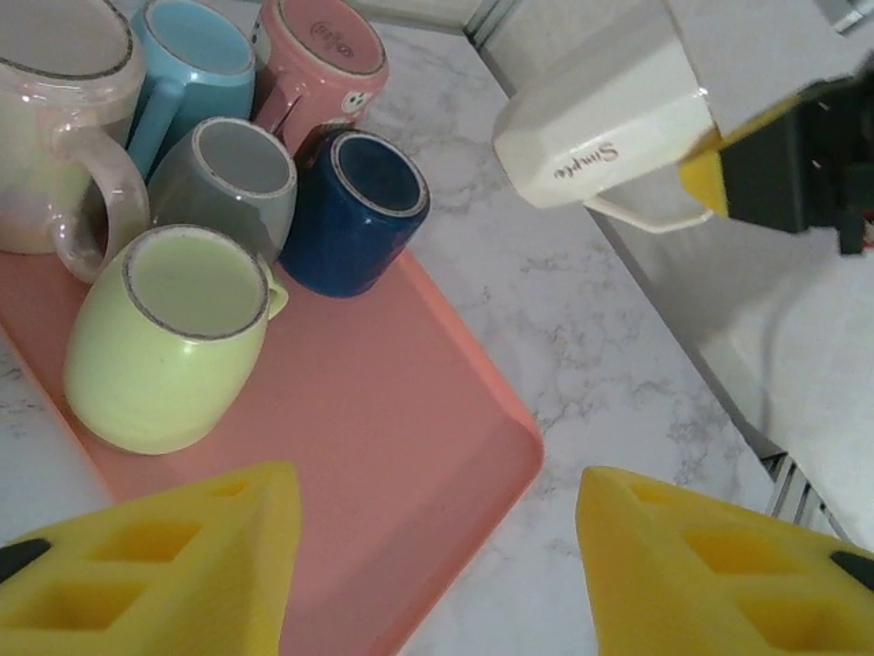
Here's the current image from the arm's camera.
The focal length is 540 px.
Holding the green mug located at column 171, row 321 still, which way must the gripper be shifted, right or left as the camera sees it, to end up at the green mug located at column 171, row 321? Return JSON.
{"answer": "left"}
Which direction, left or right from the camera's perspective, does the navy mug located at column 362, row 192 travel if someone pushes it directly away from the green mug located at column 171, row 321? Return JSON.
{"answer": "right"}
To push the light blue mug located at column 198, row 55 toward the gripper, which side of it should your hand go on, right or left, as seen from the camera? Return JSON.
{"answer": "left"}
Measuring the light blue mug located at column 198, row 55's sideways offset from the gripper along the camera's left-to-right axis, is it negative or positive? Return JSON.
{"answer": "negative"}
